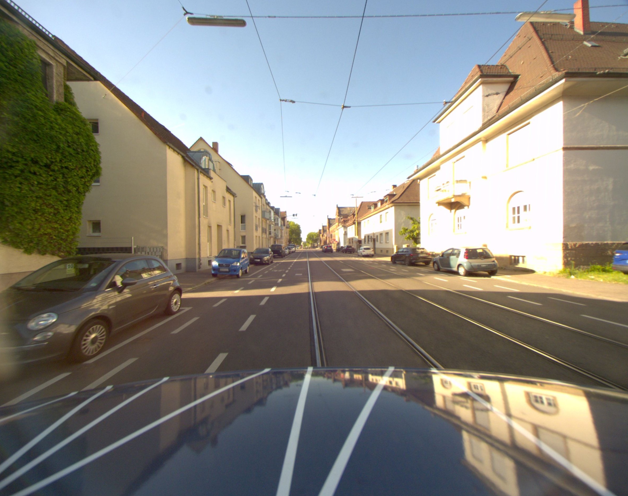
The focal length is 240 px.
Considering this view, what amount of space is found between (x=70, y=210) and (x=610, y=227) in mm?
20620

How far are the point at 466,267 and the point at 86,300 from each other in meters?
13.6

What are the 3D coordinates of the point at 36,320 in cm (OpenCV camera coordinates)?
(-360, 94, 307)

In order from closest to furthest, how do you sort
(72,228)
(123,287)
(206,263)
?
(123,287), (72,228), (206,263)

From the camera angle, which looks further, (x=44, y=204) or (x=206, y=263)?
(x=206, y=263)

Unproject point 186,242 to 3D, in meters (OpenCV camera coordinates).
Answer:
(-7.89, -0.34, 14.73)

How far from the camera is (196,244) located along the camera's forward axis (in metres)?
14.8

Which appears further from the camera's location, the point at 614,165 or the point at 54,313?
the point at 614,165

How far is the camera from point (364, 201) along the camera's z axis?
61601mm

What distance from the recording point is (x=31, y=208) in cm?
581

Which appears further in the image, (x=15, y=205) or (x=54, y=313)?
(x=15, y=205)

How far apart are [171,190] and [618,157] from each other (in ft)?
71.0

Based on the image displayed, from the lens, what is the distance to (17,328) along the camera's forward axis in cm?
293

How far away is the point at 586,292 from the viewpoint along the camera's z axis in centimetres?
869

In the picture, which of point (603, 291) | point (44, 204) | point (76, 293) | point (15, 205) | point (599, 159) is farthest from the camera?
point (599, 159)

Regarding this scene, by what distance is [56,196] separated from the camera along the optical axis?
20.9 feet

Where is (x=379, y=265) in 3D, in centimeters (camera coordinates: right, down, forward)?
(526, 143, 1928)

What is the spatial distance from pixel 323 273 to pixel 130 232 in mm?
10748

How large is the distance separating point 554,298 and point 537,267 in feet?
16.8

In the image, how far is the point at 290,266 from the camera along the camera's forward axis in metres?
19.3

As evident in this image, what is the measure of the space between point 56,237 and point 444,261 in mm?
16156

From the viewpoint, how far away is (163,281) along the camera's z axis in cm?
552

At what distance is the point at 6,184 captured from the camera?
5.34 m
